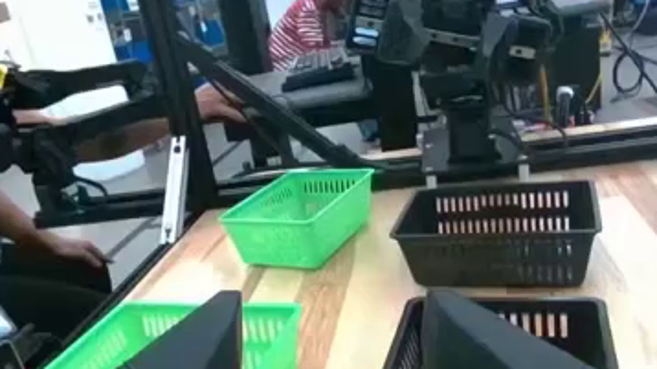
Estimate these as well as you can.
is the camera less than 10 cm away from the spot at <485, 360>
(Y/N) Y.
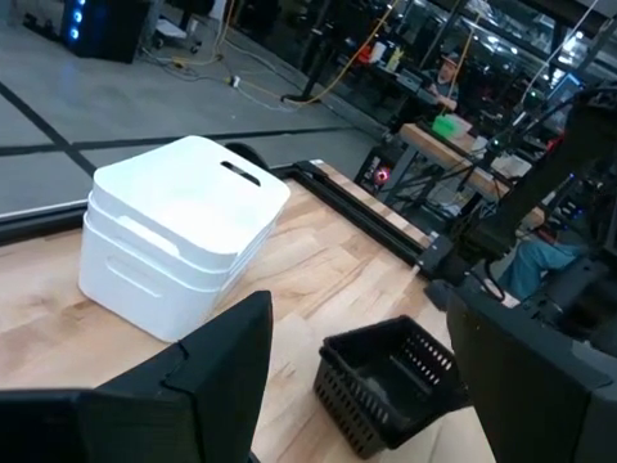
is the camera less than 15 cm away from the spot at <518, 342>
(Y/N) Y.
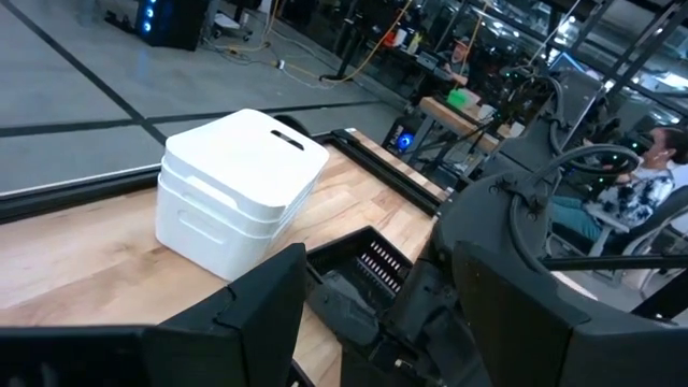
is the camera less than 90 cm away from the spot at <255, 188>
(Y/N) Y.
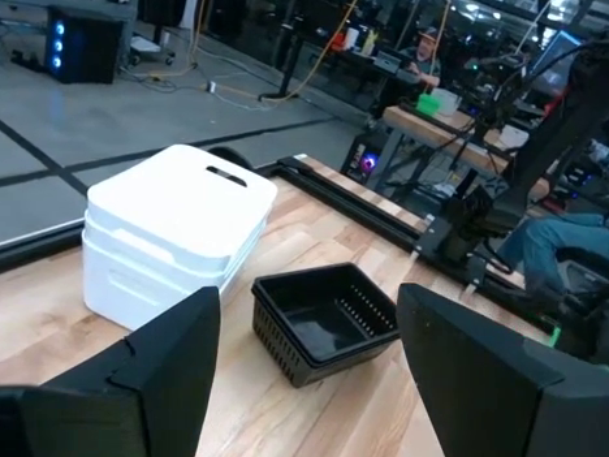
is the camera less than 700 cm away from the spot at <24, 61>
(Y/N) Y.
